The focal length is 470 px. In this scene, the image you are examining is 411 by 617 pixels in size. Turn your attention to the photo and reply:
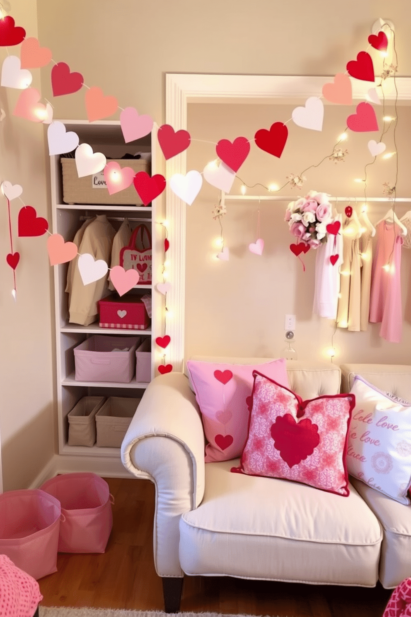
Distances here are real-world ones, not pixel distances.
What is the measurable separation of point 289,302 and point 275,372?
2.90ft

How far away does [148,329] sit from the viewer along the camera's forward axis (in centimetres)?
258

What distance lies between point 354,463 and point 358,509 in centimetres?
23

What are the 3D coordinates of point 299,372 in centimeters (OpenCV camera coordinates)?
(46, 31, 229)

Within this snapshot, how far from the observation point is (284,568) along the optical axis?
167 cm

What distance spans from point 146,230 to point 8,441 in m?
1.34

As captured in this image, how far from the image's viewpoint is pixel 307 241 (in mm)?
2447

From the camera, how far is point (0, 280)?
2004 mm

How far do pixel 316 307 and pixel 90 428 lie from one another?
1.44 metres

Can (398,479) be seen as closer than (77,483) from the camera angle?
Yes

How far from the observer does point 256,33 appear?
2326 mm

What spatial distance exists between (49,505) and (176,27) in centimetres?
233

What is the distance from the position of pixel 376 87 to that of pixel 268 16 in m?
0.64

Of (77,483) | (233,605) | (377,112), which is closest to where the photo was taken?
(233,605)

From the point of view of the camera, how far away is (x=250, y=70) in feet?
7.71

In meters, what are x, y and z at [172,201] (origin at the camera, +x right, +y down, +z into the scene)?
(-0.17, -0.56, 2.46)

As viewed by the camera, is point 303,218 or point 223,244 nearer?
point 303,218

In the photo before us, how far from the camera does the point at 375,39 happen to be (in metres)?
2.10

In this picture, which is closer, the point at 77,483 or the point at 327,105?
the point at 77,483

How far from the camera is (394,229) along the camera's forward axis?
259cm

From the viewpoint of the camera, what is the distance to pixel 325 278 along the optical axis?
257cm

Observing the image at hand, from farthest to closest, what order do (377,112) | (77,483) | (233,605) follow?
(377,112)
(77,483)
(233,605)

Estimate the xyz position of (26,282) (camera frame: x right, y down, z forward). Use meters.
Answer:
(-0.86, -0.12, 2.25)
